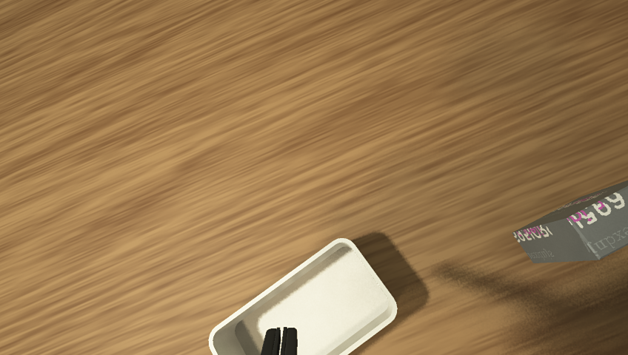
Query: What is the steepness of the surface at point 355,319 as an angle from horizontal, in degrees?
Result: about 0°
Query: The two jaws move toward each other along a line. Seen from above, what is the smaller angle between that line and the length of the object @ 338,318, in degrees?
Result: about 32°
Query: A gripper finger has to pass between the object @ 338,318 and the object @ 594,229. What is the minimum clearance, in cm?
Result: about 8.5cm
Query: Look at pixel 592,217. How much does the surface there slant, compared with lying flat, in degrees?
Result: about 0°
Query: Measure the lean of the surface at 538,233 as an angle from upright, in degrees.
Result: about 0°
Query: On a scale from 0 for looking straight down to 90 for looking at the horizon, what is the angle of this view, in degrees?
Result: about 18°
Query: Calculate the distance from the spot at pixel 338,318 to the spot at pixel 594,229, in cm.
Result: about 13.9cm
